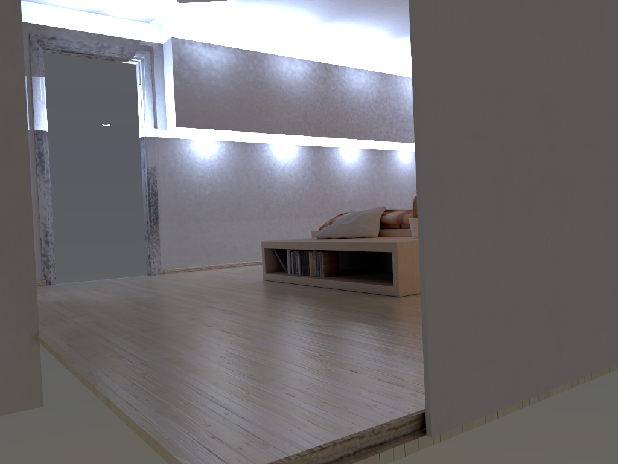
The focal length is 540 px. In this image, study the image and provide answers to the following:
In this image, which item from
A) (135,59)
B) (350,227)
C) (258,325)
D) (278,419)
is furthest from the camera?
(135,59)

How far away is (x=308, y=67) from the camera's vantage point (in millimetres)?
5862

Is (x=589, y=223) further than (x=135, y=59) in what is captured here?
No

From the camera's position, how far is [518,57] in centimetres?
126

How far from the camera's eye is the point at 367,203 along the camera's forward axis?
21.8ft

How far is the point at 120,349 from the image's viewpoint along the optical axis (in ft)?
6.59

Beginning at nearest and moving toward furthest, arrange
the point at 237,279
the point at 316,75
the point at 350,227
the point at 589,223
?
the point at 589,223, the point at 350,227, the point at 237,279, the point at 316,75

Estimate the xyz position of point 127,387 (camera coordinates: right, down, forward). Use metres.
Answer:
(-0.51, 0.44, 1.52)

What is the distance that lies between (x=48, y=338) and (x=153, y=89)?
335 centimetres

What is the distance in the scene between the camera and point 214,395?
141 cm

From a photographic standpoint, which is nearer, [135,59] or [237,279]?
[237,279]

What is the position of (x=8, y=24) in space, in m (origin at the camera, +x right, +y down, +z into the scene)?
(-1.31, -0.90, 2.33)

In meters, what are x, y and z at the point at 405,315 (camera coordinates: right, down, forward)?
(0.44, 0.38, 2.44)

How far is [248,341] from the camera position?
80.7 inches

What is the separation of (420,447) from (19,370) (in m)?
1.96

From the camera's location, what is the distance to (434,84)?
1092 mm

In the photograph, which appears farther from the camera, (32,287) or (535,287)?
(32,287)

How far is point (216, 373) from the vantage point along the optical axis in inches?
63.6

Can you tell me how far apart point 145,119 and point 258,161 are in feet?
4.10

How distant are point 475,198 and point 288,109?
4.74 m

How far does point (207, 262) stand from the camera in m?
5.39

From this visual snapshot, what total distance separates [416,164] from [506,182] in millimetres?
286

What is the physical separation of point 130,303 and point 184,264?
2025mm
